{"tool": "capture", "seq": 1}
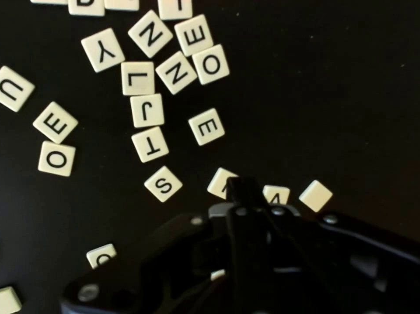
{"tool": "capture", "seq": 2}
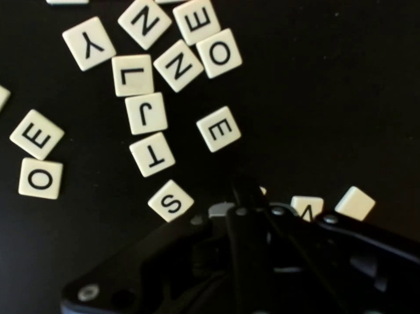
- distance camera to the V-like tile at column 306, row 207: 19.5 centimeters
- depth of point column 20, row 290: 16.7 centimeters
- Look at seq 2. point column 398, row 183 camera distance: 20.7 centimeters
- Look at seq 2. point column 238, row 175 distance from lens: 18.1 centimeters
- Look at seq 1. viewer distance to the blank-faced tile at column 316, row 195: 24.3 centimeters
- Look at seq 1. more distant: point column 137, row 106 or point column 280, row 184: point column 280, row 184
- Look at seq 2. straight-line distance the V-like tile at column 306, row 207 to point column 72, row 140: 13.7 centimeters
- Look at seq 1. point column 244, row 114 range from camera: 21.1 centimeters
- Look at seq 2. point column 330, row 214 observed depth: 12.7 centimeters
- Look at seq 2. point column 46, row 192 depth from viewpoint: 15.9 centimeters
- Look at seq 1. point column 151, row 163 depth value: 20.5 centimeters
